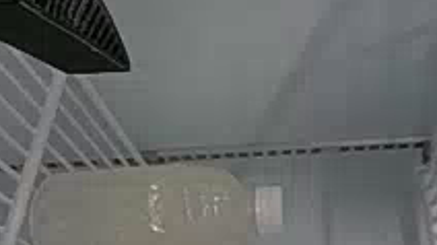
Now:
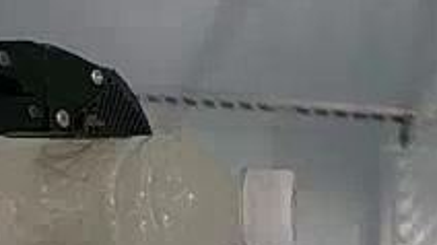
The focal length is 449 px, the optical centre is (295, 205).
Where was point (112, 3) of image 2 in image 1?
[207, 90]
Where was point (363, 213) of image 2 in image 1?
[403, 221]
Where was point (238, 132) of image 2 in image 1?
[295, 172]
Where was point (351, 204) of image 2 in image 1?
[392, 216]
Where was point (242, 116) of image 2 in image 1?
[297, 159]
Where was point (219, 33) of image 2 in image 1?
[282, 101]
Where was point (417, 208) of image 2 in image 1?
out of view
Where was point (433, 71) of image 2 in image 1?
out of view
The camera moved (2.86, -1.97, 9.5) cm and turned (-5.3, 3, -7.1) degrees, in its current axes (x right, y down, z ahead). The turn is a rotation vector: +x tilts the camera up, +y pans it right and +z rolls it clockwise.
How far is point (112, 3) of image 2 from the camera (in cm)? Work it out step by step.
Match in image 1: (207, 90)
Lens distortion: small
Without the rotation = (207, 90) rotated by (5.3, -3, 7.1) degrees = (198, 31)
Parallax in x = 198 - 112 = 86 px
Pixels from centre = 198 - 295 = -97 px
Depth = (focal length × move right - pixels from centre × move ahead) / parallax = (449 × 2.86 - (-97) × 9.5) / 86 = (1284.14 - (-921.5)) / 86 = 2205.64 / 86 = 25.6 cm
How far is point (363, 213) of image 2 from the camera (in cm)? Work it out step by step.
Match in image 1: (403, 221)
Lens distortion: small
Without the rotation = (403, 221) rotated by (5.3, -3, 7.1) degrees = (378, 191)
Parallax in y = 191 - 213 = -22 px
Pixels from centre = 191 - 205 = -14 px
Depth = (focal length × move down - pixels from centre × move ahead) / parallax = (449 × (-1.97) - (-14) × 9.5) / (-22) = (-884.53 - (-133)) / (-22) = -751.53 / (-22) = 34.2 cm
